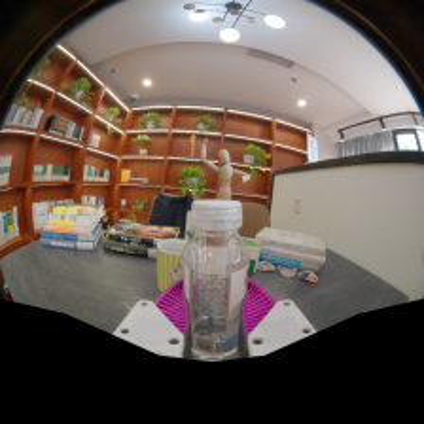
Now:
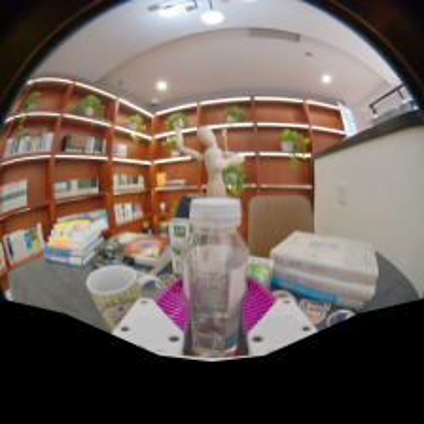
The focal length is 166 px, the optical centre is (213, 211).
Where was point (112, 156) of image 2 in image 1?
[87, 145]
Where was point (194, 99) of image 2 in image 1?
[171, 101]
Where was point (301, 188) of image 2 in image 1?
[257, 197]
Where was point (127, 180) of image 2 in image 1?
[95, 172]
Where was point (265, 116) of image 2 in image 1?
[234, 128]
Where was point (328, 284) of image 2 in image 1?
[294, 255]
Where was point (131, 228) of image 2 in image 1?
hidden
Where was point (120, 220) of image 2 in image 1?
hidden
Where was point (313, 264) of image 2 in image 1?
[283, 242]
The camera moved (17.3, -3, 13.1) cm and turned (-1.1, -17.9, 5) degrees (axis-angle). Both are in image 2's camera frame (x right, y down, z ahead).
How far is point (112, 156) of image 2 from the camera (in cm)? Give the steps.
Match in image 1: (87, 145)
Lens distortion: too large to triangulate
Depth by eye ≈ 161.5 cm
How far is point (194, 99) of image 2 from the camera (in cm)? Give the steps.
Match in image 1: (171, 101)
Lens distortion: too large to triangulate
Depth by eye ≈ 219.3 cm
